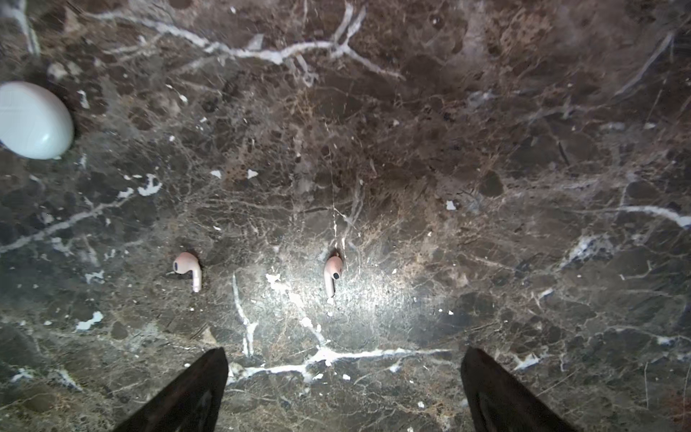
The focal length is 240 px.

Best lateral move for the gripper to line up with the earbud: left.
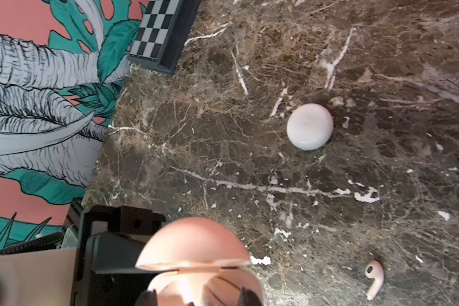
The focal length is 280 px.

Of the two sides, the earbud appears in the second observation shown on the right.
